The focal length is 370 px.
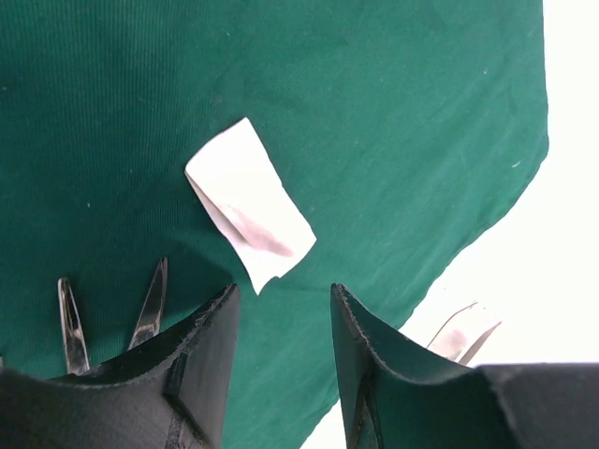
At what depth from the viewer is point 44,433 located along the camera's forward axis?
0.038 metres

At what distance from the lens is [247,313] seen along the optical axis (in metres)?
0.170

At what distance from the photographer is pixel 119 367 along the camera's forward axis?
7.0cm

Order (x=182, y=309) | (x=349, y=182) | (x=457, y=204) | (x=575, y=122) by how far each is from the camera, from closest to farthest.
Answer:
1. (x=182, y=309)
2. (x=349, y=182)
3. (x=457, y=204)
4. (x=575, y=122)

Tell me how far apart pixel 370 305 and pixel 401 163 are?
0.123m

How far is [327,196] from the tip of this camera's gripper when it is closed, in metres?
0.042

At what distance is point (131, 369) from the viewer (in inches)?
2.67

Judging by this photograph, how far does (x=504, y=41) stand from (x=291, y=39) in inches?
5.04

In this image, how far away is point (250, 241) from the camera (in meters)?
0.139

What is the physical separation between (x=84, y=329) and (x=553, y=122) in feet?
1.146

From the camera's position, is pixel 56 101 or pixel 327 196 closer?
pixel 56 101

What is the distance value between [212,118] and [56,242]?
0.169ft

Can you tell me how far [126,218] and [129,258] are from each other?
0.049ft

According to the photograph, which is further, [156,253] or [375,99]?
[375,99]

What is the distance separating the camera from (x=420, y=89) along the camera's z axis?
0.501 ft

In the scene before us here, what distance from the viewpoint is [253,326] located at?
0.180 metres

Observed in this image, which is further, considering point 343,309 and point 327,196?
point 327,196

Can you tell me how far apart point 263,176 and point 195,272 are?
4.3cm

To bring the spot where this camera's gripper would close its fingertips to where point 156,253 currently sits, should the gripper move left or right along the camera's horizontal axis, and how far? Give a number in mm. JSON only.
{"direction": "left", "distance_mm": 39}

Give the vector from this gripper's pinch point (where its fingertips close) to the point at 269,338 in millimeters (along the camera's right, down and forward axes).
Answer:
(-12, 35, 49)

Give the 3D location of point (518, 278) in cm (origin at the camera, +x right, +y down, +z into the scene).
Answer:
(39.3, 9.3, 66.6)

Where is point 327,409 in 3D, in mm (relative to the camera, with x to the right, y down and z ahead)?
(22, 182, 363)

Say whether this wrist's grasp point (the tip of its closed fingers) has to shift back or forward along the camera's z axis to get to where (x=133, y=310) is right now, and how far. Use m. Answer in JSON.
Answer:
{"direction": "back", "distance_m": 0.026}

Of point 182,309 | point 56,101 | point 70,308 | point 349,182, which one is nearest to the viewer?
point 56,101

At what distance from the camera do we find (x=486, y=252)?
42.2cm

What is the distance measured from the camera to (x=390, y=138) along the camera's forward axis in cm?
16.1

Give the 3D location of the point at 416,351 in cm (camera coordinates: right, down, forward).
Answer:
(2.5, 2.8, 8.1)
